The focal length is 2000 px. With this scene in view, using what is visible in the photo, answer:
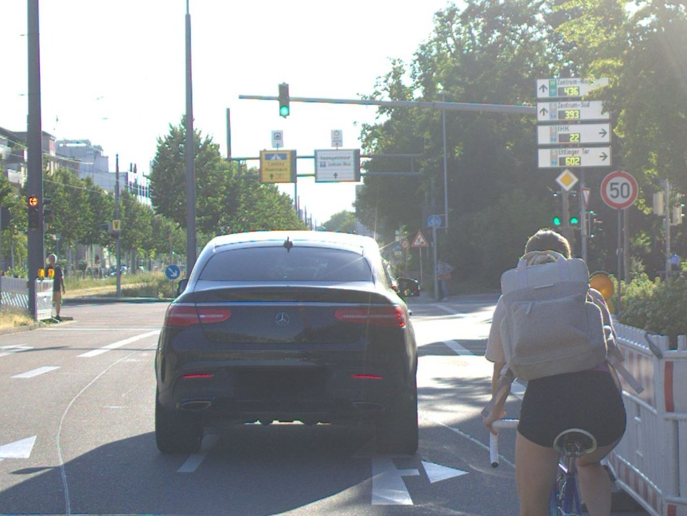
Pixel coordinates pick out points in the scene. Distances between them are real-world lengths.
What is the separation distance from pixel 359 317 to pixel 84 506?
2.85 m

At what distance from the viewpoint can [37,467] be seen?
14.8 m

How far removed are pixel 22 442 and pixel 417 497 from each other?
16.4 ft

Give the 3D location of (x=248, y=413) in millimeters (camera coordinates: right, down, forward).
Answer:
(-674, 1095, 14215)

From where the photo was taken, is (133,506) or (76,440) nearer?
(133,506)

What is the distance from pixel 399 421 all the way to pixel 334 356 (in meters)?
0.84

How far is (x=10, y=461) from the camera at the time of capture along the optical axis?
598 inches

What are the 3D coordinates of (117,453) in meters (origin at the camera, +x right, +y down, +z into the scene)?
(-1.77, 1.53, 15.71)

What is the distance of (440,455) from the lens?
1573cm

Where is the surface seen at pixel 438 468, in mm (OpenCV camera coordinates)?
(700, 1540, 14708)

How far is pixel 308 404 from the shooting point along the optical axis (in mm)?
14256

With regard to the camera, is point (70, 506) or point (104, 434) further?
point (104, 434)

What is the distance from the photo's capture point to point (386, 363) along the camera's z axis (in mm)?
14325

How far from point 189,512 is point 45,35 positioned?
132 ft

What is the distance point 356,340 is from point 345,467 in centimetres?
112

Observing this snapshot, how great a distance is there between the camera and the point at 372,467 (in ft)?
48.7

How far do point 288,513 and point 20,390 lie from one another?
11.9 meters

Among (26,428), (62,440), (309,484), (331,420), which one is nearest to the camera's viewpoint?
(309,484)

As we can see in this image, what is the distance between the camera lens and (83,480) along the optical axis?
1391 cm

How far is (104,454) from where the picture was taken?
15.7 meters

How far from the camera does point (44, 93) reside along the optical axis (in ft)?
168

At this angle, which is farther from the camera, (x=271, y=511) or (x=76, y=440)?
(x=76, y=440)

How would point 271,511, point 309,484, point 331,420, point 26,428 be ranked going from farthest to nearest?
point 26,428, point 331,420, point 309,484, point 271,511
